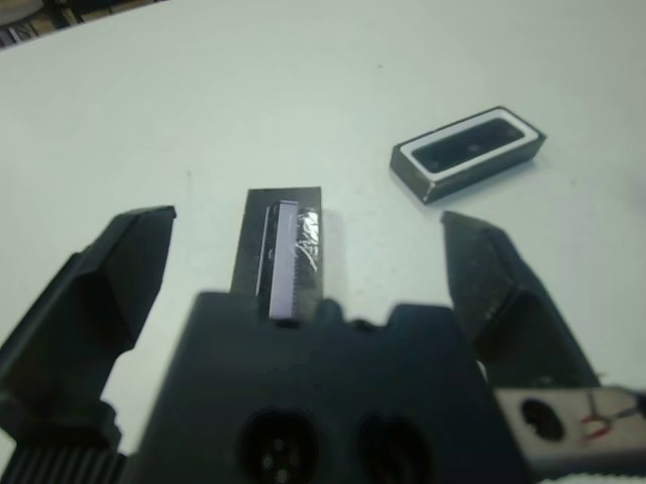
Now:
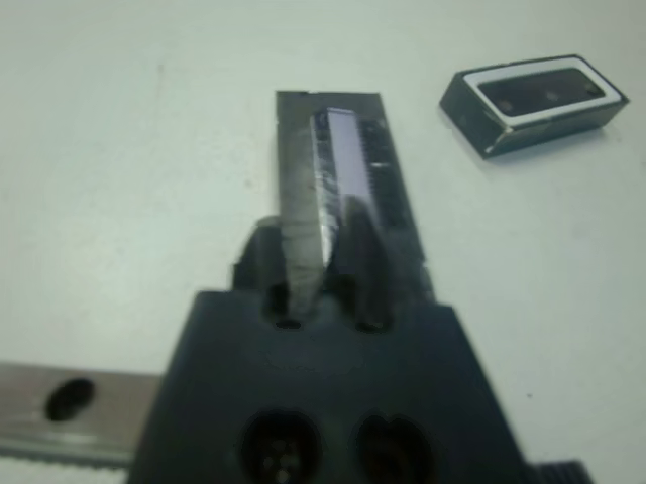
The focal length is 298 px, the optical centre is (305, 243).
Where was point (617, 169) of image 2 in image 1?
[546, 193]
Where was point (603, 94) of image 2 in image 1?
[522, 135]
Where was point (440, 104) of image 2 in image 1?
[390, 166]
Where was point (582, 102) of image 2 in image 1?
[501, 147]
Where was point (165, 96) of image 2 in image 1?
[193, 194]
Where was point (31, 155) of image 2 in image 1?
hidden
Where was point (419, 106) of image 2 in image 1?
[374, 171]
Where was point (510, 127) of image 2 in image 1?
[433, 182]
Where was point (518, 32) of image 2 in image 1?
[460, 90]
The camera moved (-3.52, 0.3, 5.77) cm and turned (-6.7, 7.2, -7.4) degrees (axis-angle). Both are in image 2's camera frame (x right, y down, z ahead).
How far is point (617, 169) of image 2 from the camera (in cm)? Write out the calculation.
Match in image 1: (546, 193)
Lens distortion: too large to triangulate
Estimated depth ≈ 17.3 cm
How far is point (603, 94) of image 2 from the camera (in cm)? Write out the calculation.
Match in image 1: (522, 135)
Lens distortion: too large to triangulate
Estimated depth ≈ 17.3 cm
